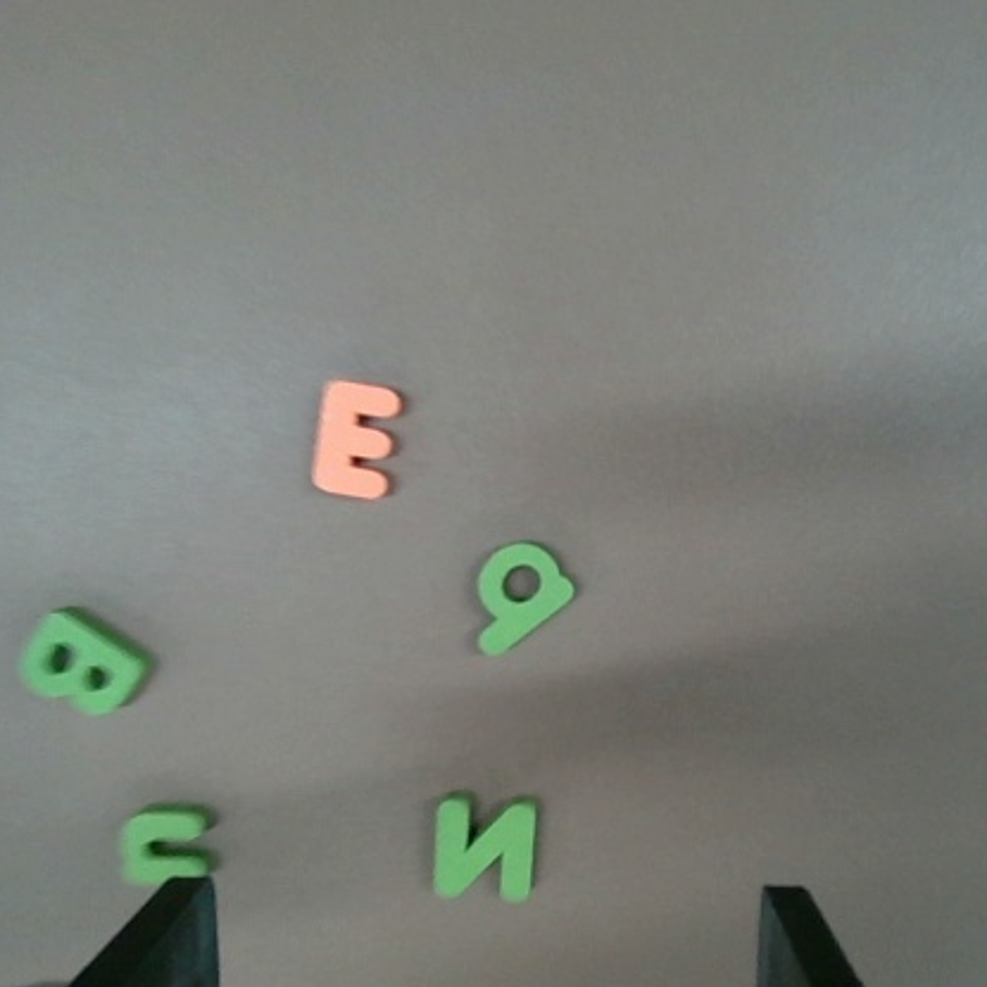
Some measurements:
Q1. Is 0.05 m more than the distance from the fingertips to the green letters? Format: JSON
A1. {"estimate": false}

